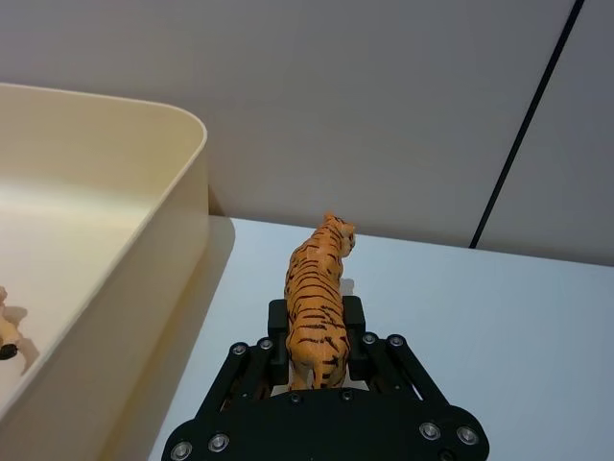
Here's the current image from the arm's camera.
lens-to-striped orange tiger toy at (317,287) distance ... 16 cm
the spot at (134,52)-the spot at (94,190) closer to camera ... the spot at (134,52)
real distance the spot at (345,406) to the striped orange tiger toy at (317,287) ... 6 cm
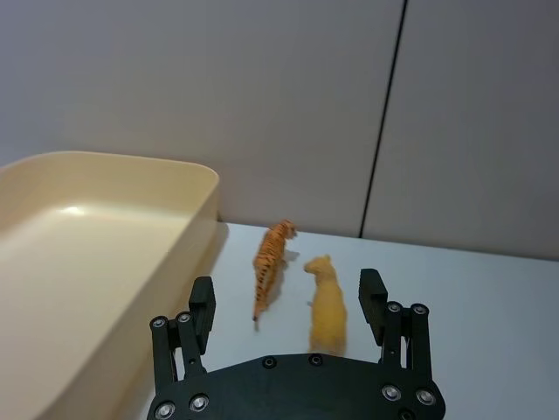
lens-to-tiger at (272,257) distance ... 34 cm
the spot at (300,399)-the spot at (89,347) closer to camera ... the spot at (300,399)
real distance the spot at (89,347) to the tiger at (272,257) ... 18 cm
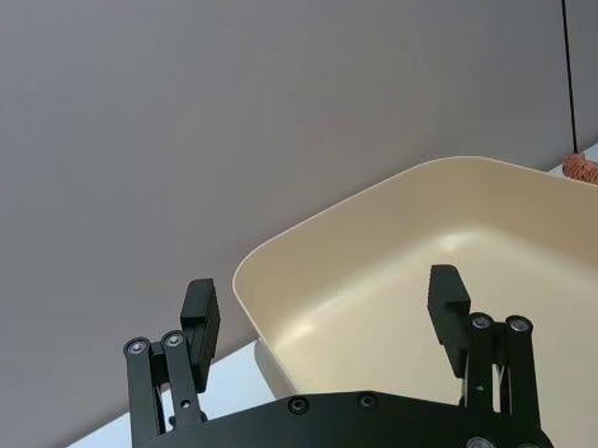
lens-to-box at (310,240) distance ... 41 cm
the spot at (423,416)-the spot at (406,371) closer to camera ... the spot at (423,416)
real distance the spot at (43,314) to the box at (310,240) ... 20 cm
